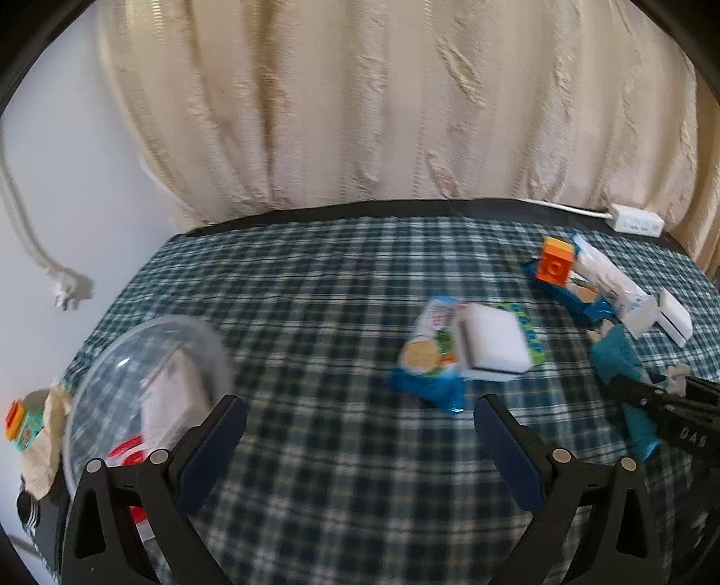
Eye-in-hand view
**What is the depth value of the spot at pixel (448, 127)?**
Its depth is about 32.2 cm.

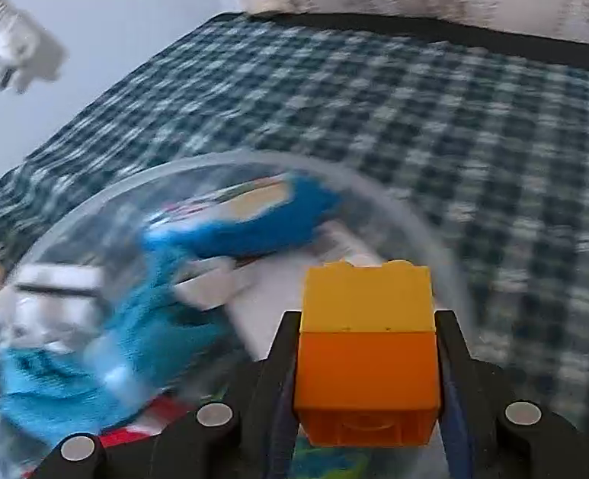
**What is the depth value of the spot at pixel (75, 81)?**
Its depth is about 40.2 cm.

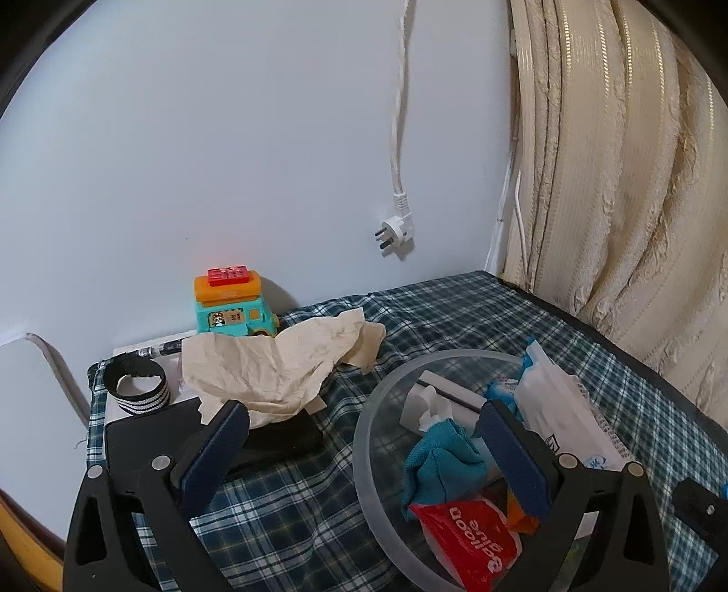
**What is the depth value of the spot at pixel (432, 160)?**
Its depth is about 35.2 cm.

